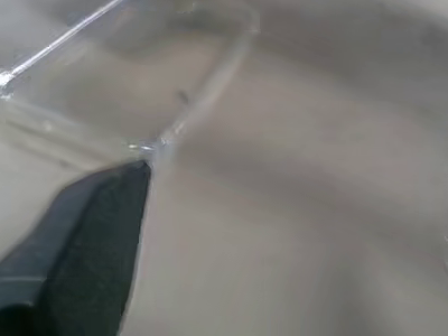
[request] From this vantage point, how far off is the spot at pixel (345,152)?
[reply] Approximately 152 mm.
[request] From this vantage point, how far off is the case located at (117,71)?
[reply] Approximately 160 mm.
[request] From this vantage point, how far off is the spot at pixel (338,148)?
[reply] Approximately 153 mm.
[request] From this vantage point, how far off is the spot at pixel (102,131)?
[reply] Approximately 136 mm.
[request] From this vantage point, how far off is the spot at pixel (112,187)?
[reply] Approximately 80 mm.
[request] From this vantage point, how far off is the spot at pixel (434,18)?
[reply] Approximately 262 mm.
